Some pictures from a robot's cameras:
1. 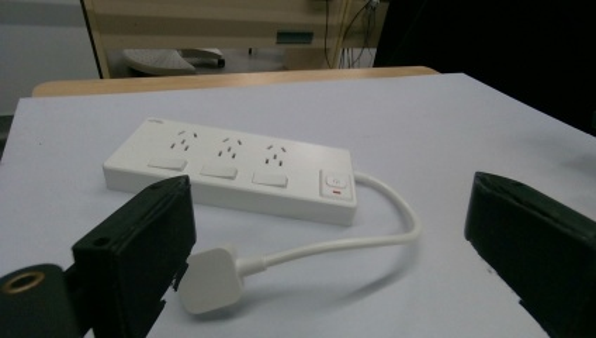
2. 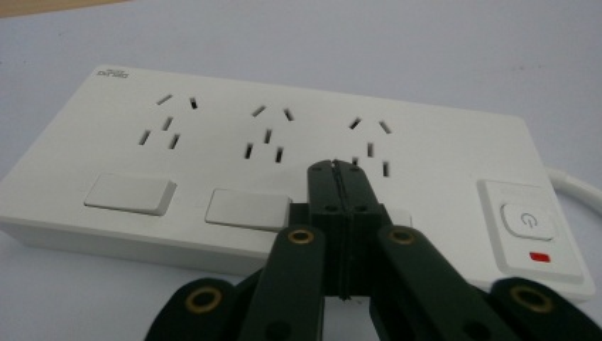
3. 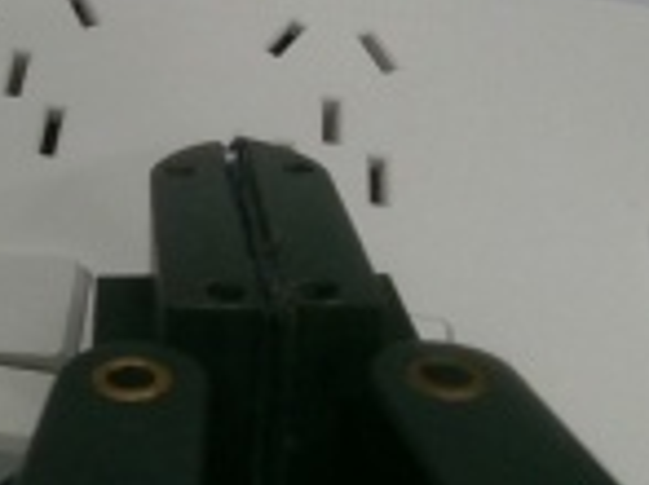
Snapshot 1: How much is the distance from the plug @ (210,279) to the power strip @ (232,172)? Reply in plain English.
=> The estimated distance from the power strip @ (232,172) to the plug @ (210,279) is 103 millimetres.
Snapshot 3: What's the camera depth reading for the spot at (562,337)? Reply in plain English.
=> The z-distance from the camera to the spot at (562,337) is 127 millimetres.
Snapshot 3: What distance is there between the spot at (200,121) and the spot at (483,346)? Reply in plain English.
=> The 3D distance between the spot at (200,121) and the spot at (483,346) comes to 46 millimetres.
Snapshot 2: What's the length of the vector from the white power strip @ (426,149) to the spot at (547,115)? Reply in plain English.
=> The distance from the white power strip @ (426,149) to the spot at (547,115) is 112 millimetres.
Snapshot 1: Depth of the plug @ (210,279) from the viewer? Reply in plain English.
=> The plug @ (210,279) has a depth from the camera of 181 millimetres.
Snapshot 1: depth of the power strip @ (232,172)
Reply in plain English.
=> The range from the camera to the power strip @ (232,172) is 263 millimetres.
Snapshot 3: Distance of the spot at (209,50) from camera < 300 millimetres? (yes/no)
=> Yes
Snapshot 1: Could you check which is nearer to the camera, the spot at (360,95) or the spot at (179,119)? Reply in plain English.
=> The nearer to the camera, of the spot at (360,95) and the spot at (179,119), is the spot at (179,119).
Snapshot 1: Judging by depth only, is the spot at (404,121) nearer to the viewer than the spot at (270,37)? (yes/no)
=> Yes
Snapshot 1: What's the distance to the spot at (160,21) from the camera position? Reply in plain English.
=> The spot at (160,21) sits 1270 millimetres from the camera.
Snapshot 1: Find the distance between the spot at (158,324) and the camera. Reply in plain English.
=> The distance between the lens and the spot at (158,324) is 183 millimetres.
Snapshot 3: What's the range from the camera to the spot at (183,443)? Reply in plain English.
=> From the lens, the spot at (183,443) is about 66 millimetres away.
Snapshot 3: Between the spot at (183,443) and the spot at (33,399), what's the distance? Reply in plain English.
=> The spot at (33,399) lies at a distance from the spot at (183,443) of about 45 millimetres.
